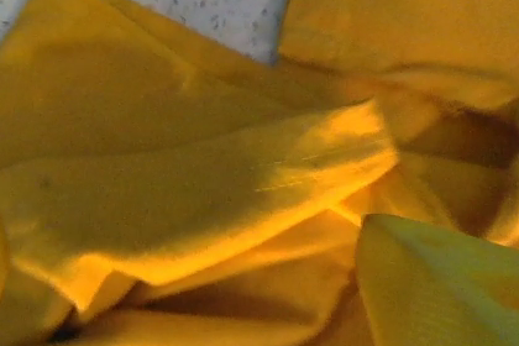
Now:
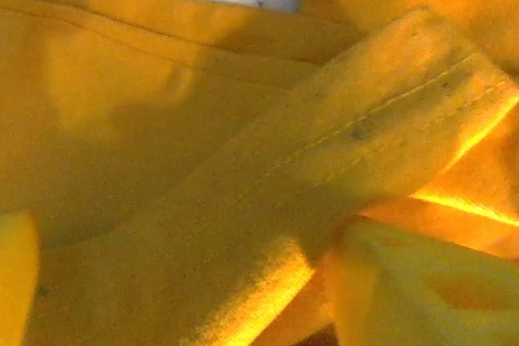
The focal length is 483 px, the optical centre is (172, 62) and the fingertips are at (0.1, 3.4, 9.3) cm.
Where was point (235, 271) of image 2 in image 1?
[213, 218]
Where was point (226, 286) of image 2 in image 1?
[204, 224]
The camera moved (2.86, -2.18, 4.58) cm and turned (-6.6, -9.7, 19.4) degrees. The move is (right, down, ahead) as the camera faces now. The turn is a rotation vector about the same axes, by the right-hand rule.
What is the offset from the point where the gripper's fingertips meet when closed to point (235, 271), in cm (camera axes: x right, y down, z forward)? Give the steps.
In image 1: (213, 218)
Lens distortion: small
Without the rotation = (213, 218) rotated by (6.6, 9.7, -19.4) degrees = (335, 128)
Parallax in y = 128 − 271 = -143 px
Pixels from centre = 128 − 62 = 66 px
Depth = (focal length × move down − pixels from centre × move ahead) ÷ parallax = (483 × (-2.18) − 66 × 4.58) ÷ (-143) = (-1052.94 − 302.28) ÷ (-143) = -1355.22 ÷ (-143) = 9.5 cm
Right of the camera = (x − centre x) × depth ÷ focal length = (235 − 172) × 9.5 ÷ 483 = 1.2 cm
Down from the camera = (y − centre y) × depth ÷ focal length = (271 − 62) × 9.5 ÷ 483 = 4.1 cm
Offset = (right, down, depth) − fingertips = (1.2, 4.1, 9.5) − (0.1, 3.4, 9.3) = (1.1, 0.7, 0.2) cm
Between the fingers? yes
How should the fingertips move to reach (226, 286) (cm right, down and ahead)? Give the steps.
In image 1: (204, 224)
Lens distortion: small
Without the rotation = (204, 224) rotated by (6.6, 9.7, -19.4) degrees = (328, 136)
Parallax in y = 136 − 286 = -150 px
Pixels from centre = 136 − 62 = 74 px
Depth = (focal length × move down − pixels from centre × move ahead) ÷ parallax = (483 × (-2.18) − 74 × 4.58) ÷ (-150) = (-1052.94 − 338.92) ÷ (-150) = -1391.86 ÷ (-150) = 9.3 cm
Right of the camera = (x − centre x) × depth ÷ focal length = (226 − 172) × 9.3 ÷ 483 = 1.0 cm
Down from the camera = (y − centre y) × depth ÷ focal length = (286 − 62) × 9.3 ÷ 483 = 4.3 cm
Offset = (right, down, depth) − fingertips = (1.0, 4.3, 9.3) − (0.1, 3.4, 9.3) = (0.9, 0.9, 0.0) cm
Between the fingers? yes
